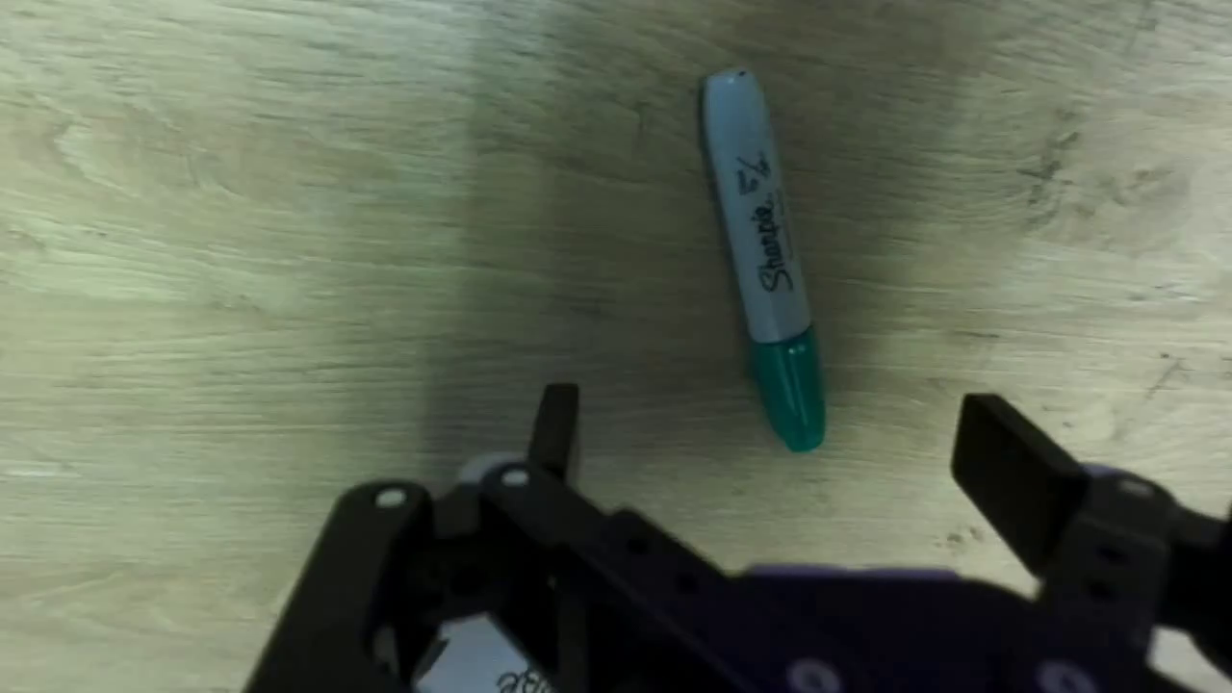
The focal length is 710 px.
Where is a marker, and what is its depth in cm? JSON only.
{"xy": [746, 169], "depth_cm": 21.3}
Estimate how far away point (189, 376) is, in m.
0.227
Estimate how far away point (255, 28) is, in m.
0.186
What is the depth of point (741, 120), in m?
0.207
